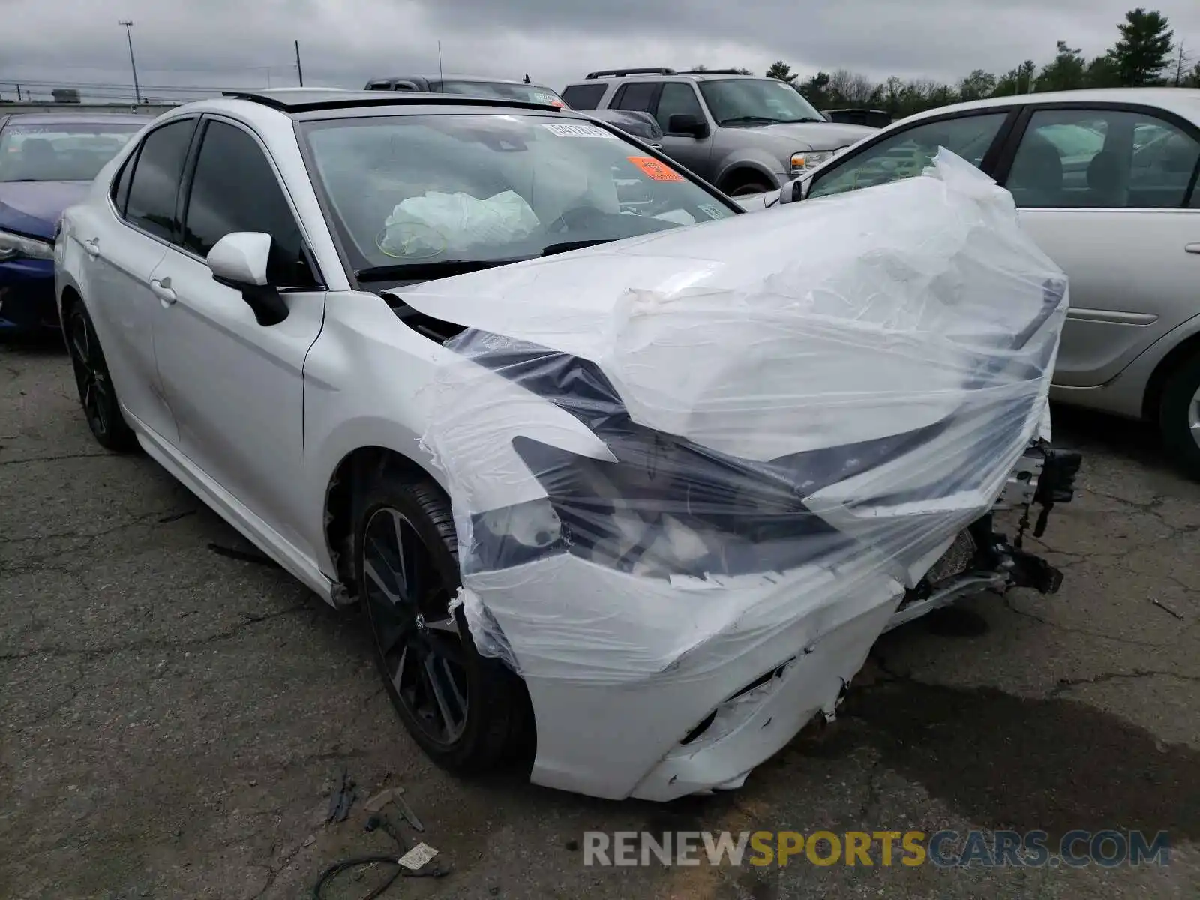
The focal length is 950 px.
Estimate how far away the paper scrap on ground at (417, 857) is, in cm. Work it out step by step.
Edge pixels: (403, 868), (432, 847)
True size ≈ 8.1 cm
Size in the image = √((432 - 403)² + (868 - 847)²) = 36 px
Distance = focal length × true size / size in the image = 950 × 8.1 / 36 = 213.8 cm
